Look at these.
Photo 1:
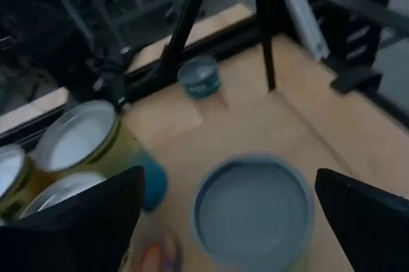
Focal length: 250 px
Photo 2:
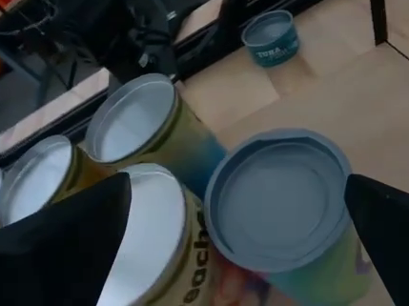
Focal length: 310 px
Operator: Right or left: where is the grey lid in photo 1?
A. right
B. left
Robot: B. left
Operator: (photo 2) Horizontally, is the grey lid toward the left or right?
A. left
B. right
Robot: B. right
